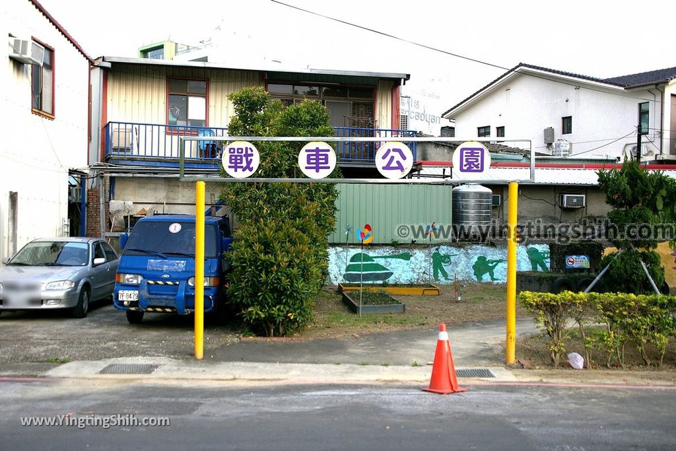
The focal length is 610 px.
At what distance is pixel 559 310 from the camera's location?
8.98m

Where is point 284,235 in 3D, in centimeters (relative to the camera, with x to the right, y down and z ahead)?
(-92, 17, 1044)

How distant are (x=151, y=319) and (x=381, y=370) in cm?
584

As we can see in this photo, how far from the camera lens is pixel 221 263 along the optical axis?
11492 mm

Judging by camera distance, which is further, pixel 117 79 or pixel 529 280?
pixel 117 79

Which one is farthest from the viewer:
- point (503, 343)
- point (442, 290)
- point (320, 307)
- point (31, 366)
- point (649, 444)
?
point (442, 290)

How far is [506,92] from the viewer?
113ft

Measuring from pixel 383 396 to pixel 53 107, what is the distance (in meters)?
13.2

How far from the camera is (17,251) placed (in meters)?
13.8

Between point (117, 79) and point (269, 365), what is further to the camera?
point (117, 79)

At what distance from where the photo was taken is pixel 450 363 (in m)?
7.63

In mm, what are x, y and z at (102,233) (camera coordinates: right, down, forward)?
(-6735, 227, 17422)

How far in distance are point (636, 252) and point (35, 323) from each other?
38.5 ft

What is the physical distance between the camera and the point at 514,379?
27.3 ft

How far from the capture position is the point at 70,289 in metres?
11.9

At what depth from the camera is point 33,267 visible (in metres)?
12.4

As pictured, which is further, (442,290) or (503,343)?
(442,290)

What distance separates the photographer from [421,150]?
78.1 ft

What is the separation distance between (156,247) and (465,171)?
588 cm

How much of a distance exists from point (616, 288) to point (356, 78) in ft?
38.5

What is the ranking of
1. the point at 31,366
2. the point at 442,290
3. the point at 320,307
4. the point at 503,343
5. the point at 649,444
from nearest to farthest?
the point at 649,444, the point at 31,366, the point at 503,343, the point at 320,307, the point at 442,290

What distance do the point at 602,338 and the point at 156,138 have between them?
48.2ft

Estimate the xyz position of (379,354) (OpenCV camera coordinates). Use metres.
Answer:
(0.65, 2.04, 9.62)
